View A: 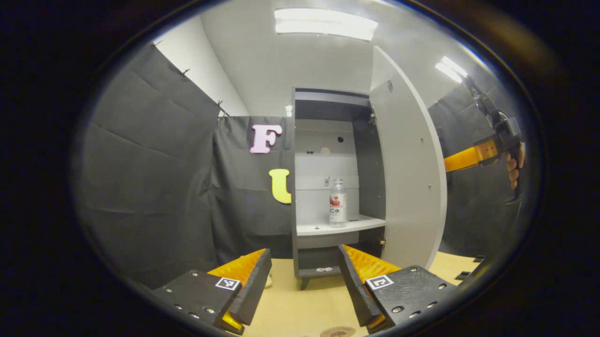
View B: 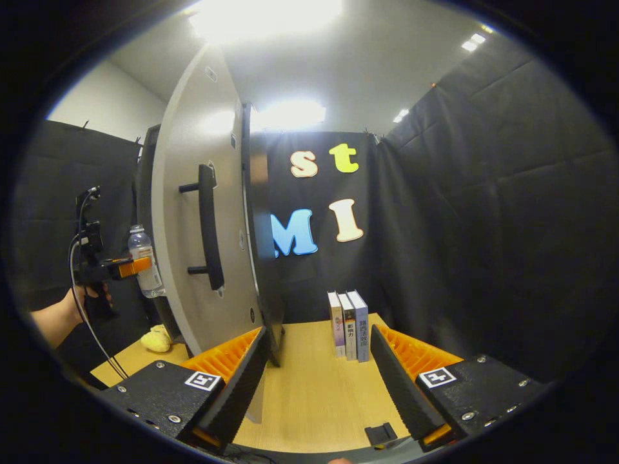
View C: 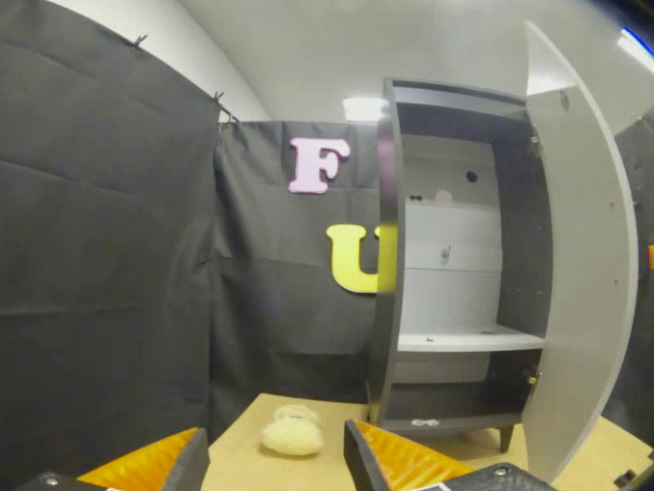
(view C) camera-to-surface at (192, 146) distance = 126 cm.
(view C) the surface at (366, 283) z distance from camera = 129 cm.
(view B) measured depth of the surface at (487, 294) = 26 cm.
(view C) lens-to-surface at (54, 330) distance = 53 cm.
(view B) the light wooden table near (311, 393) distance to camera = 22 cm.
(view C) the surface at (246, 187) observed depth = 144 cm.
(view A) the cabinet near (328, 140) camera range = 87 cm.
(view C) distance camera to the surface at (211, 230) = 133 cm.
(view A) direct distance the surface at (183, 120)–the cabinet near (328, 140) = 109 cm.
